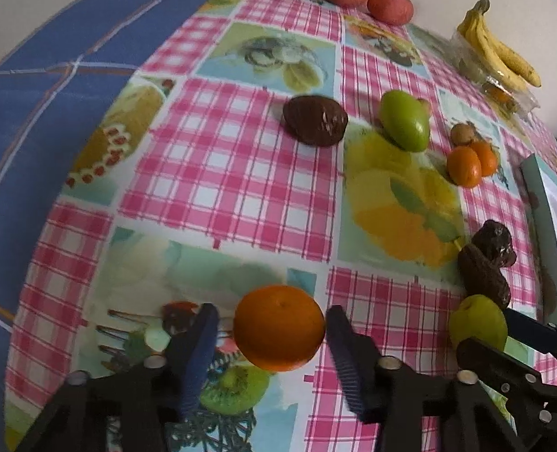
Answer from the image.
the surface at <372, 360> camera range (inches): 3.1
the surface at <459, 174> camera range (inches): 7.2
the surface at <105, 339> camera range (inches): 4.2
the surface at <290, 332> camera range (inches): 3.9
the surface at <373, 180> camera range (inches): 7.0
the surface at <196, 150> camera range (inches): 6.2
